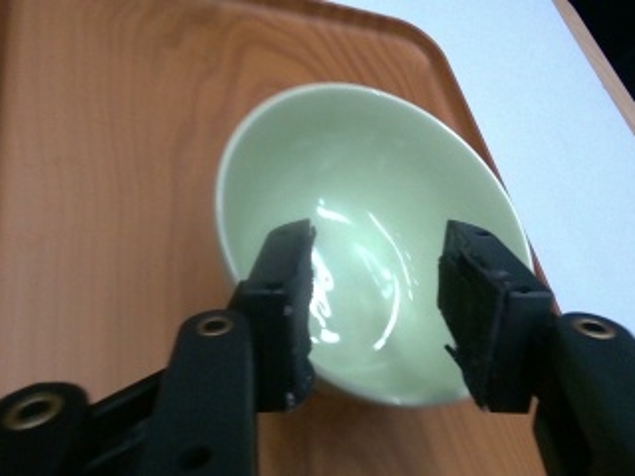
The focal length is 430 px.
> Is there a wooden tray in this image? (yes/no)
Yes.
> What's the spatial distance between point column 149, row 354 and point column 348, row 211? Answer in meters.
That's roughly 0.100m.
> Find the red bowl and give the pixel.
There isn't a red bowl in this view.
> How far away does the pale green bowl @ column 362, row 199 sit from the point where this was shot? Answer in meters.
The pale green bowl @ column 362, row 199 sits about 0.196m away.
